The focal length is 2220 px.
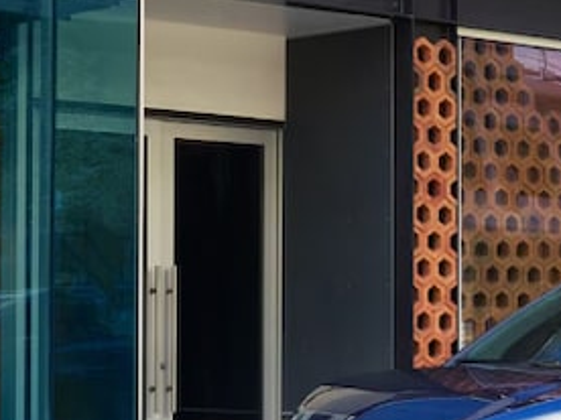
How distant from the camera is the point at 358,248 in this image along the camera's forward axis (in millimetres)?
15178

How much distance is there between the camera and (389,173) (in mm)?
14994

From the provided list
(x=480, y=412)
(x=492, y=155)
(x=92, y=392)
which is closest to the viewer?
(x=480, y=412)

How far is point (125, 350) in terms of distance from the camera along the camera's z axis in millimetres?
13361

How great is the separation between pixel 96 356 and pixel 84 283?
1.46 ft

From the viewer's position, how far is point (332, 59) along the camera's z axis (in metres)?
15.5

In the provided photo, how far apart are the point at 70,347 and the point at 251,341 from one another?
2862mm

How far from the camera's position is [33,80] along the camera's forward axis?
13.0m

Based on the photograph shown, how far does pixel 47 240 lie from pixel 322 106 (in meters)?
3.18

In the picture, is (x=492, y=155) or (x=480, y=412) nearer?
(x=480, y=412)

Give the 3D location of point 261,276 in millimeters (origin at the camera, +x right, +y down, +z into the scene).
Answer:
(-140, 476, 15765)

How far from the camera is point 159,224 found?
1508 centimetres

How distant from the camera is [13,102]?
1286cm

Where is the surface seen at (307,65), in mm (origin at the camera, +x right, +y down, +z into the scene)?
(186, -1012, 15690)

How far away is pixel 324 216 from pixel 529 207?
155 cm

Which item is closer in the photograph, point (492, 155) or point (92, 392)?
point (92, 392)

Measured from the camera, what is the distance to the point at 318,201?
15.5m

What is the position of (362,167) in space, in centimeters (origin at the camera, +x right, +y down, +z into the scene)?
(55, -29, 1518)

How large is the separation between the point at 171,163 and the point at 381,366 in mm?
1973

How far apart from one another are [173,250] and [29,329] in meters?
2.53

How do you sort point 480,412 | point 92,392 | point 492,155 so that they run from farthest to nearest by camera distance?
point 492,155 → point 92,392 → point 480,412

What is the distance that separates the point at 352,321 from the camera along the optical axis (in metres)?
15.1
